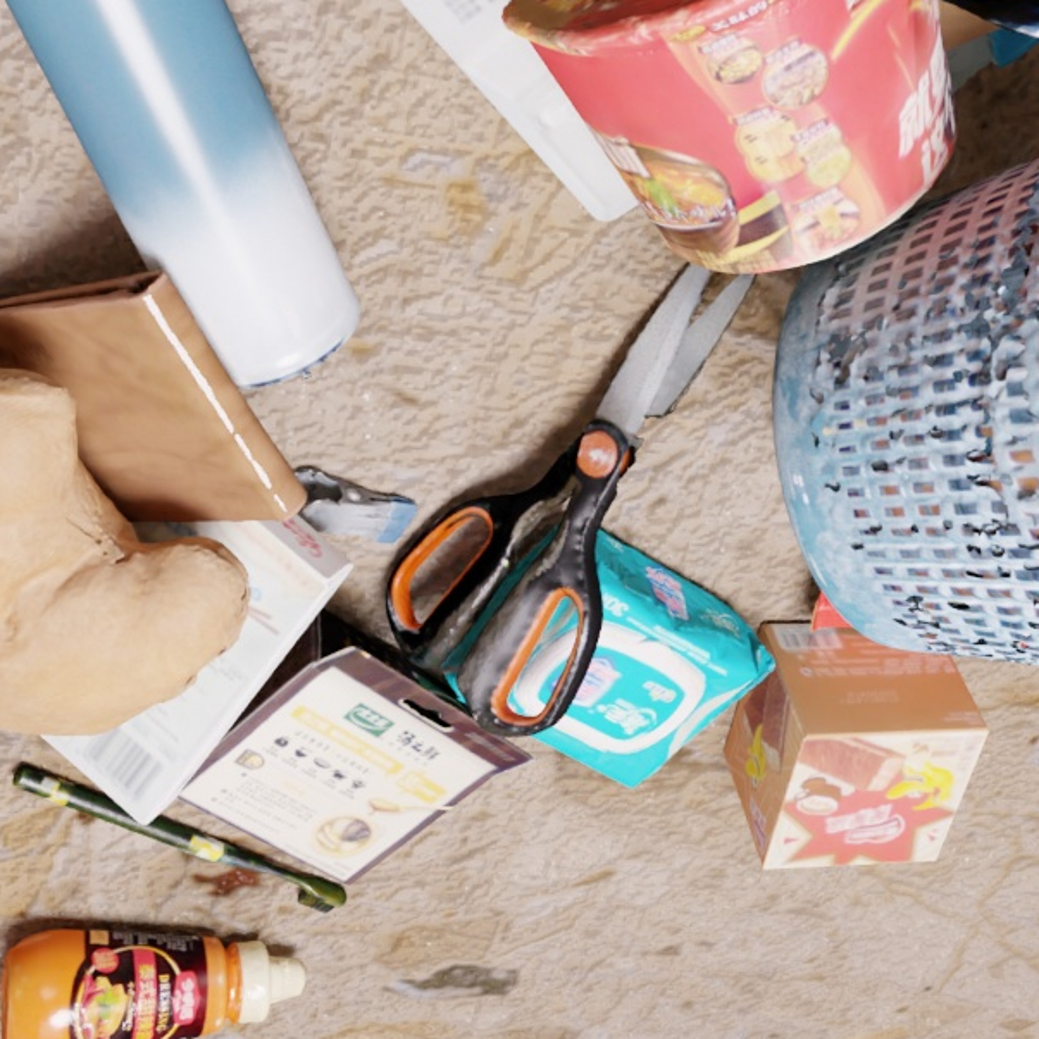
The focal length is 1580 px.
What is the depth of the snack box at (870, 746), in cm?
76.9
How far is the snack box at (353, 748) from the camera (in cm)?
72.2
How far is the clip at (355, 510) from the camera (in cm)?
66.5
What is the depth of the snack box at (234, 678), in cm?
65.5
